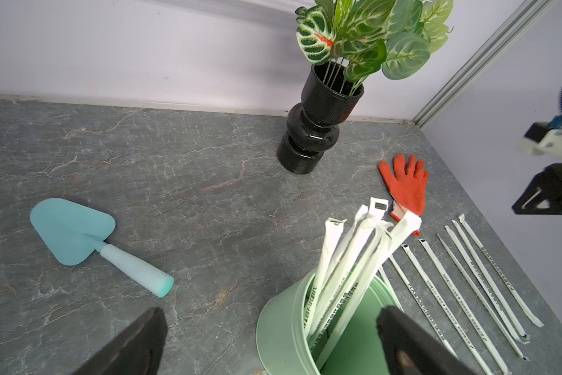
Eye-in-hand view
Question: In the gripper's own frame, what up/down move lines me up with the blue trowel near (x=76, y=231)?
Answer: 8.8 centimetres down

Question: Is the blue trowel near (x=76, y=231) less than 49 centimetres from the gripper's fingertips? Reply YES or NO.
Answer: YES

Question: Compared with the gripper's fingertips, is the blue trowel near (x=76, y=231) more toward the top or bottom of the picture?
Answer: top

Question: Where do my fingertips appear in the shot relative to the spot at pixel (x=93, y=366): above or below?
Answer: above

